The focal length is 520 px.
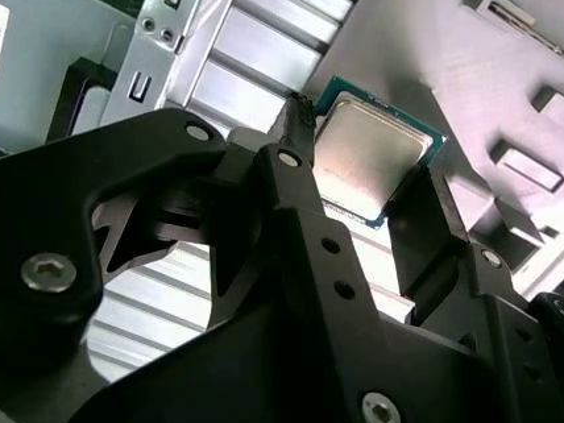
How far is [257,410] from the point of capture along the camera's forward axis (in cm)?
6.7

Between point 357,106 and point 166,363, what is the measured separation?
96 mm

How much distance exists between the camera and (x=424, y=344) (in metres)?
0.088

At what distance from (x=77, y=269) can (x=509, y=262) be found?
37.7cm

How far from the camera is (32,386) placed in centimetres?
6.8

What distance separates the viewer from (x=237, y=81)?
0.364m

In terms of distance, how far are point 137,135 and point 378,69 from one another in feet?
0.897

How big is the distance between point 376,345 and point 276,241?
0.087 feet

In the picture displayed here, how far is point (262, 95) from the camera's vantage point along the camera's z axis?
36.9 centimetres

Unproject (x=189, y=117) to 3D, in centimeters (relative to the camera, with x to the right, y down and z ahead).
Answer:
(-2.0, -2.0, 11.4)

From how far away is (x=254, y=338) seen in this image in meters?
0.076

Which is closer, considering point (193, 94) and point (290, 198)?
point (290, 198)

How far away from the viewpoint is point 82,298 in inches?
2.72

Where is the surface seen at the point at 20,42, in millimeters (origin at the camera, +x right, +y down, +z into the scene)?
(-97, -63, 199)

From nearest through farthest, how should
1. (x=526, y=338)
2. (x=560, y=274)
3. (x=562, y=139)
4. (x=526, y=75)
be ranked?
(x=526, y=338) → (x=526, y=75) → (x=562, y=139) → (x=560, y=274)

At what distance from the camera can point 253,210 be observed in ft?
0.355

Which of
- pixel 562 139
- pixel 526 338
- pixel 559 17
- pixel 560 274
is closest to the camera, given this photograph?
pixel 526 338

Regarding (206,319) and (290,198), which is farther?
(206,319)

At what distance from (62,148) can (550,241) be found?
422mm

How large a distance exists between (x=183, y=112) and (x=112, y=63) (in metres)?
0.100

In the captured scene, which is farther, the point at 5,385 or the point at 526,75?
the point at 526,75

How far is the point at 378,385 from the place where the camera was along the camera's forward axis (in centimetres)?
6.9

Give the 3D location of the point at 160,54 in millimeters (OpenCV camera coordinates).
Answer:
(-42, -55, 184)
